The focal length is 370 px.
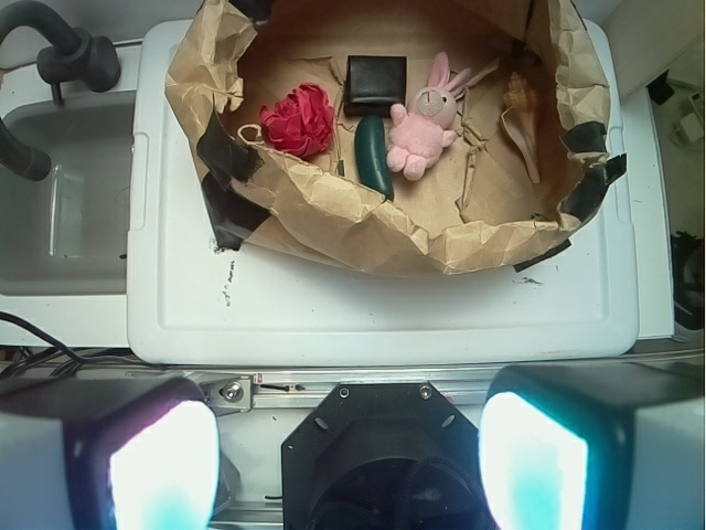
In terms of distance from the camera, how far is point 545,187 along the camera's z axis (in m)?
0.286

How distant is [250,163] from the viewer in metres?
0.195

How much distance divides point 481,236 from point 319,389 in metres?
0.187

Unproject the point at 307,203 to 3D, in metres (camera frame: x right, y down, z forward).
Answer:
(-0.015, -0.035, 0.190)

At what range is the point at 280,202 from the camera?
0.654ft

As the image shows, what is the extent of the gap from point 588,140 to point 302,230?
0.562 feet

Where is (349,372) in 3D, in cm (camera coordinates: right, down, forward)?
(1.1, 8.5, 30.4)

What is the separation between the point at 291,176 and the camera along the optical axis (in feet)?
0.620

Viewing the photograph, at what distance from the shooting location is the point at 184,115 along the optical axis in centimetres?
21.6

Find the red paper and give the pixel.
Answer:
(297, 118)

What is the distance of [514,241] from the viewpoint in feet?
0.635

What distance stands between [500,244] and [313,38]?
0.252m

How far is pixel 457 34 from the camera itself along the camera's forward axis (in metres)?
0.304

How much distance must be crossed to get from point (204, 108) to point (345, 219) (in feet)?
0.361

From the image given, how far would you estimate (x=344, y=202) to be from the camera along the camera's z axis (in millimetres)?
188
